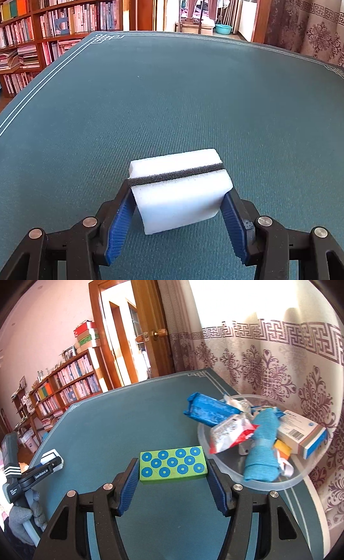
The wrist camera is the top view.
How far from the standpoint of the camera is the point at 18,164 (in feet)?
0.54

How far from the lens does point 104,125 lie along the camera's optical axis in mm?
208

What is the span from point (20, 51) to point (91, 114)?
182.8 centimetres

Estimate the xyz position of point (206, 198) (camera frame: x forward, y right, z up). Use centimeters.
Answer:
(9.8, 1.8, -3.0)

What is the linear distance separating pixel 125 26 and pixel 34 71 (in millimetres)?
996

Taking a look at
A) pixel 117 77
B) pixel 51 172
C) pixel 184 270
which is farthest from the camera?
pixel 117 77

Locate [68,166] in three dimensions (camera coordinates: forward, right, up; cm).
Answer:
(16.9, -9.9, -2.6)

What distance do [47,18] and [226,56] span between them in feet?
5.02

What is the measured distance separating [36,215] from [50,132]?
4.10 inches

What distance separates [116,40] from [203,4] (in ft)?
8.46

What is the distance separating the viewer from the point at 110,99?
24.3 cm

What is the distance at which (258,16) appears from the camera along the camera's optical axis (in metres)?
0.51

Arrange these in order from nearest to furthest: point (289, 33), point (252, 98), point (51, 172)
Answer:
point (51, 172) < point (252, 98) < point (289, 33)

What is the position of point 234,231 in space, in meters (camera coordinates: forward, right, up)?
(0.083, 0.029, -0.043)

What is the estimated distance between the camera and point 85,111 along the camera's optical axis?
227 mm

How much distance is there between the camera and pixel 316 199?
14.5 centimetres

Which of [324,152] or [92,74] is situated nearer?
[324,152]

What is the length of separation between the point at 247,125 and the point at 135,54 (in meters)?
0.25

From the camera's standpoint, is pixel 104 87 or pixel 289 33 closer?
pixel 104 87

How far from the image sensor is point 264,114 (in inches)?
9.09

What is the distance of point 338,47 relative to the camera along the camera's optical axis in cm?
45.7

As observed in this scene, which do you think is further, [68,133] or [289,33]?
[289,33]

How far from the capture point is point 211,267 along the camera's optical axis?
0.370 feet
